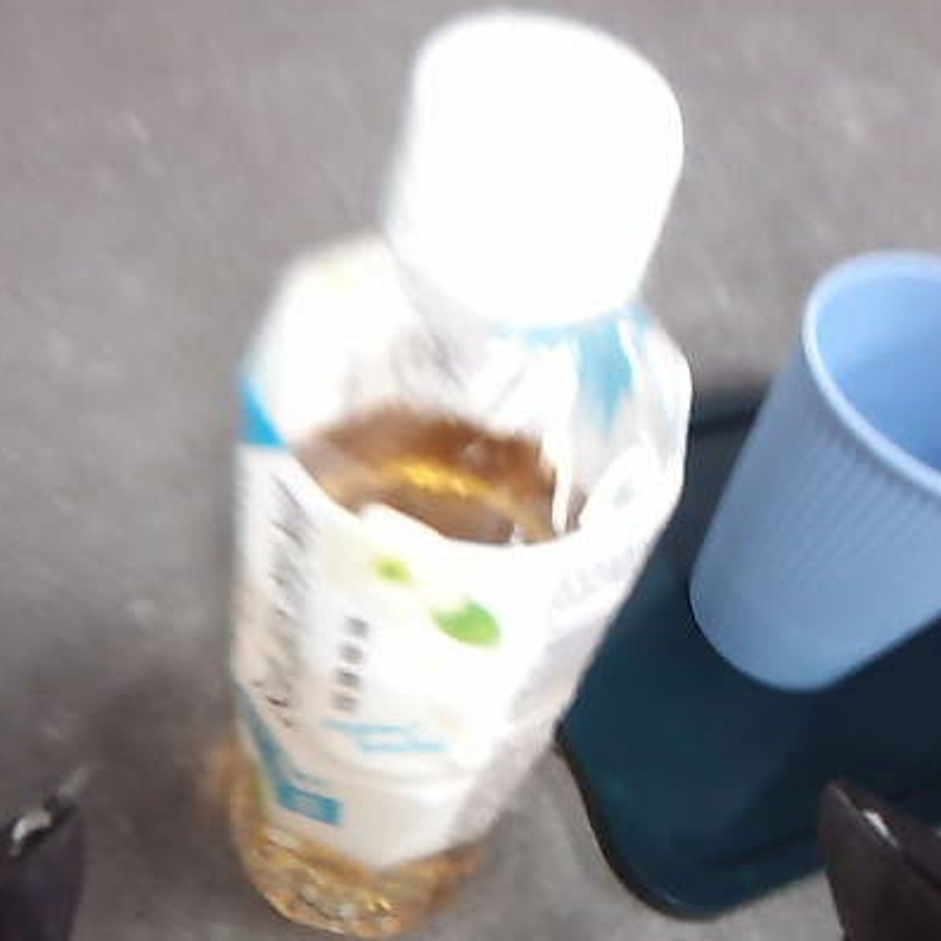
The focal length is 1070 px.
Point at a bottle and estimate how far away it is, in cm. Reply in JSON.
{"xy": [468, 397], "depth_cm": 13.7}
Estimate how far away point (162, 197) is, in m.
0.416
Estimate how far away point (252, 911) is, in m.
0.272
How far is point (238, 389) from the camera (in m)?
0.368
